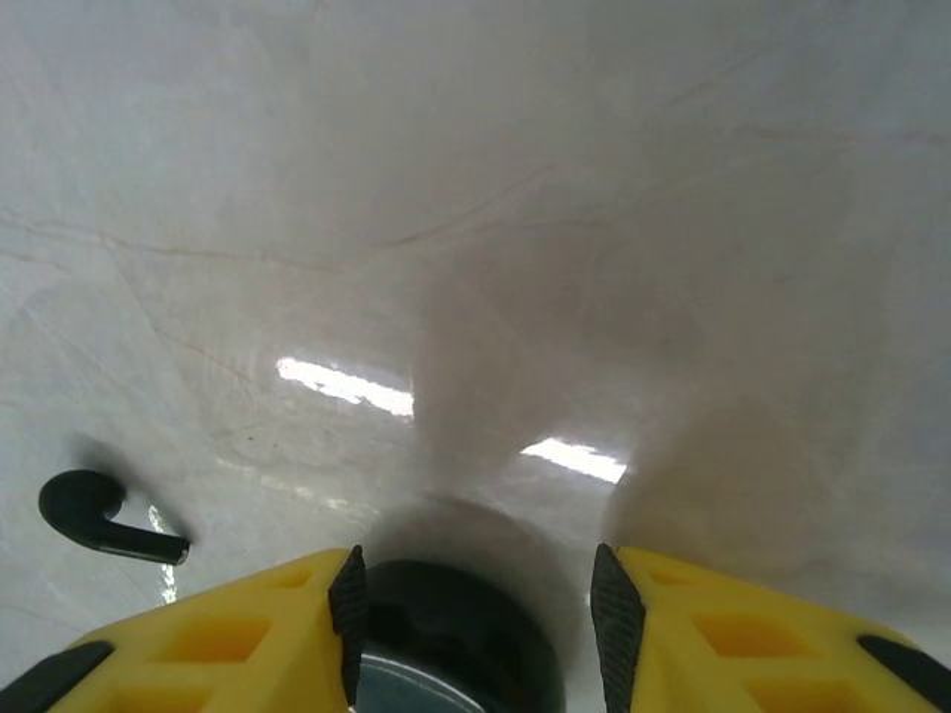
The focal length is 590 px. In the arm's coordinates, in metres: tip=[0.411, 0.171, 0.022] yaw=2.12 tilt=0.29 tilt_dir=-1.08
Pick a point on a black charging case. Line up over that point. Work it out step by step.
Black charging case: pixel (455, 639)
Spot straight below the gripper: (493, 537)
Gap right in the picture ≈ -0.002 m
Gap up in the picture ≈ -0.007 m
Picture right, in the arm's axes = (cos(yaw), sin(yaw)) = (cos(2.12), sin(2.12)) = (-0.522, 0.853)
Picture up, in the arm's axes = (-sin(yaw), cos(yaw)) = (-0.853, -0.522)
Move = gap right · picture right + gap up · picture up = -0.002 · (-0.522, 0.853) + (-0.007) · (-0.853, -0.522) = (0.007, 0.002) m
Goal = tip + move = (0.411, 0.171) + (0.007, 0.002) = (0.418, 0.173) m
Length of the move = √(0.007² + 0.002²) = 0.007 m
Lined up before the move (within 0.02 m)? 0.007 < 0.02, so yes
